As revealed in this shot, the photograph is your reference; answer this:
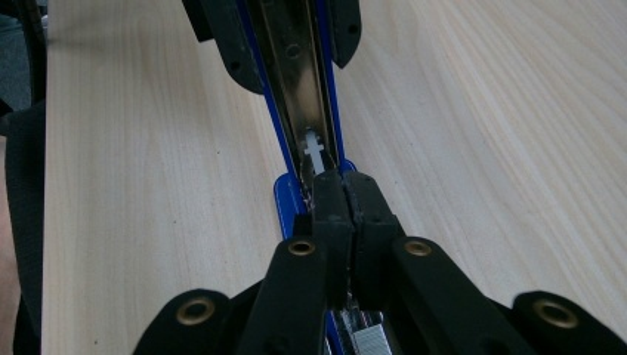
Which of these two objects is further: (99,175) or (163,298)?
(99,175)

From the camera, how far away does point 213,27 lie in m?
0.089

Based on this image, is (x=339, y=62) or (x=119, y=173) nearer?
(x=339, y=62)

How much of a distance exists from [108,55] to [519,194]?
0.940 feet

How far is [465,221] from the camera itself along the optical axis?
0.178 metres

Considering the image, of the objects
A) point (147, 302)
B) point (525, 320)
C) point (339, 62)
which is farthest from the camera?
point (147, 302)

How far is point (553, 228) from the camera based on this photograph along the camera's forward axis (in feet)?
0.572

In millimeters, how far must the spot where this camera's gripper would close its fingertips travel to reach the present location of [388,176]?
84

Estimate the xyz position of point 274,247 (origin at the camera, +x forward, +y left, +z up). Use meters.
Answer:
(0.176, 0.021, -0.039)

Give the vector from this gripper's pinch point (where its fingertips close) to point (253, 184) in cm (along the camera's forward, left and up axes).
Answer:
(7.7, 4.4, 0.2)

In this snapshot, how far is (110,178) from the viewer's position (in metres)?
0.195

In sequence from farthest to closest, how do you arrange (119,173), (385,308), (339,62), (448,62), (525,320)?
(448,62) > (119,173) > (339,62) > (385,308) > (525,320)

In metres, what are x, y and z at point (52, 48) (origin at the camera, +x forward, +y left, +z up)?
(0.235, 0.192, 0.095)

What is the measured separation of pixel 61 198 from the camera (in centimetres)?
19.2

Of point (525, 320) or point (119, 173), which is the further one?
point (119, 173)

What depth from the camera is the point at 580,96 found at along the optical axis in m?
0.203

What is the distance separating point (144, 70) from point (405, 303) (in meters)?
0.231

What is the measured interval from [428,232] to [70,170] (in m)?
0.218

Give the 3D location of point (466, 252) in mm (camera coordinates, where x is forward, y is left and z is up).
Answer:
(172, -82, -40)

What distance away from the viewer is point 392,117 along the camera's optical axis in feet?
0.664

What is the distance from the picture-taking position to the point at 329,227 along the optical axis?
77mm

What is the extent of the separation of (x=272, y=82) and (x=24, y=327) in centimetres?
21.8

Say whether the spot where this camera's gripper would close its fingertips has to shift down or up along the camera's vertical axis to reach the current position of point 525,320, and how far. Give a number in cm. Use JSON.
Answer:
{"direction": "down", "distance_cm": 1.8}

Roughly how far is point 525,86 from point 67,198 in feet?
0.969

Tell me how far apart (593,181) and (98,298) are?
28.3 cm

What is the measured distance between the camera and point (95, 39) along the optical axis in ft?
0.774

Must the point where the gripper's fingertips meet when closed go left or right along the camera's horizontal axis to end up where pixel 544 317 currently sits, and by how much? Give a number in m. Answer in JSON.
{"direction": "right", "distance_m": 0.031}
